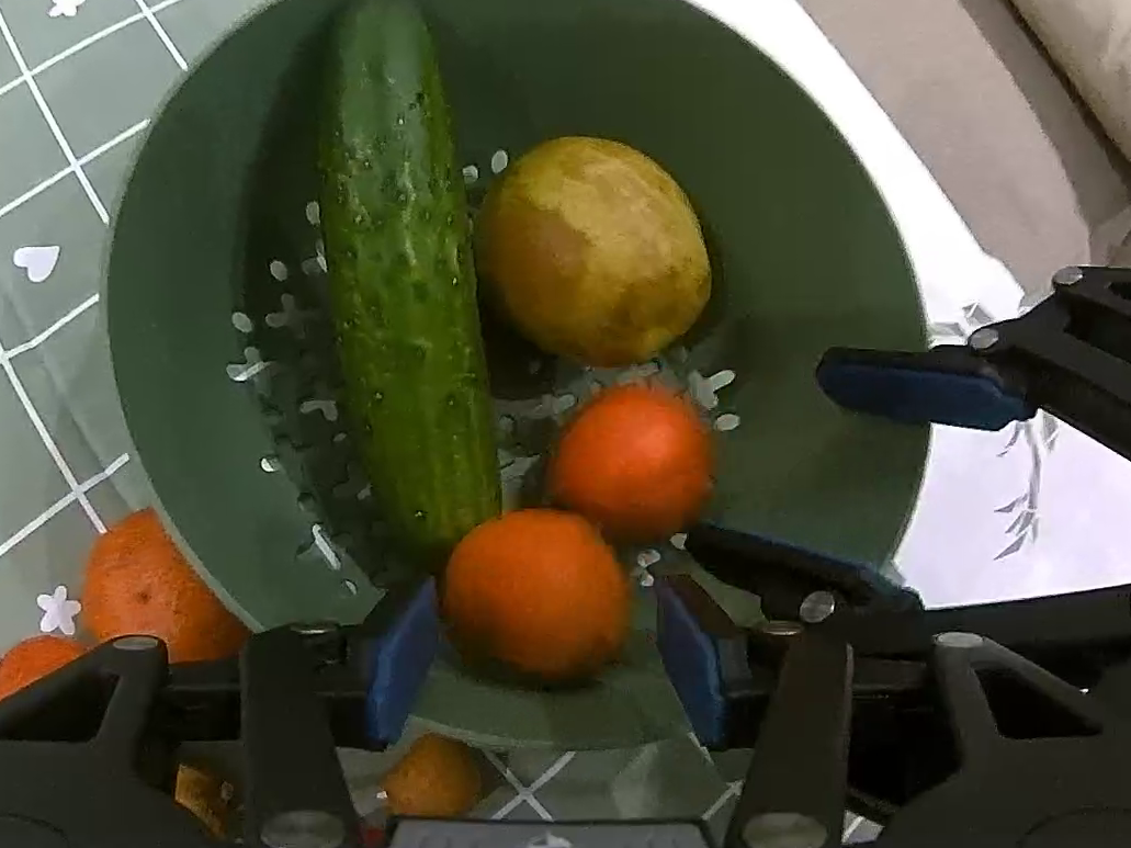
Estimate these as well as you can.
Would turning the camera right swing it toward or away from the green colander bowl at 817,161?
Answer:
toward
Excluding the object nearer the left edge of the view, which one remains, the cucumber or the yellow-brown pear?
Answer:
the yellow-brown pear
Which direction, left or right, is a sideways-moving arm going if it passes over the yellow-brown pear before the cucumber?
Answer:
left
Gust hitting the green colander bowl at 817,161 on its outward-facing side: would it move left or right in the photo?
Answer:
left
